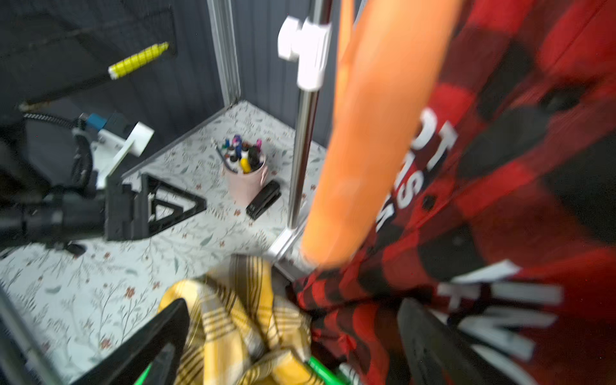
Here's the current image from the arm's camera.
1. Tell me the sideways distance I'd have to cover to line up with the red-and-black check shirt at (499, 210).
10.9 cm to the right
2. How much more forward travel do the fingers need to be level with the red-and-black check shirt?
3.9 cm
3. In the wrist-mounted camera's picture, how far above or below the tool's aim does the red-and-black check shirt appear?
2.5 cm up
